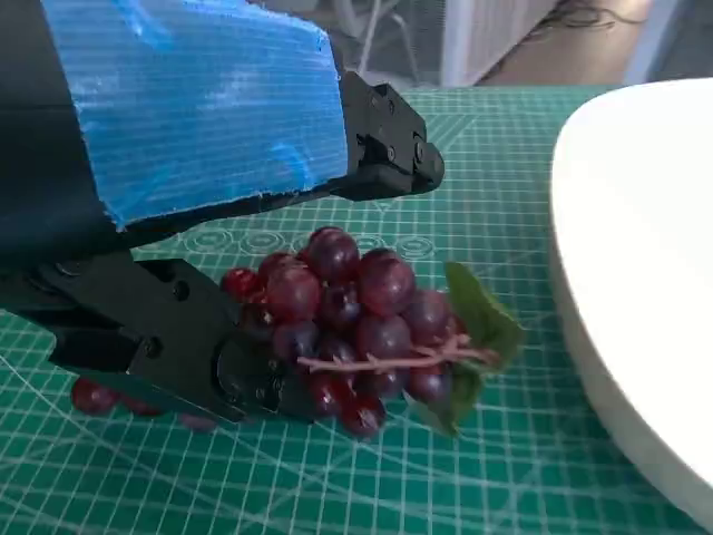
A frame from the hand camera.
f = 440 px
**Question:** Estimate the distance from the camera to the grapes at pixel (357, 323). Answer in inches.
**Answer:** 5.5 in

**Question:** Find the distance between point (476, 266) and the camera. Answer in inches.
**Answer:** 8.8 in

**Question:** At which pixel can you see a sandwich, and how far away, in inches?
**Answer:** Not in the image

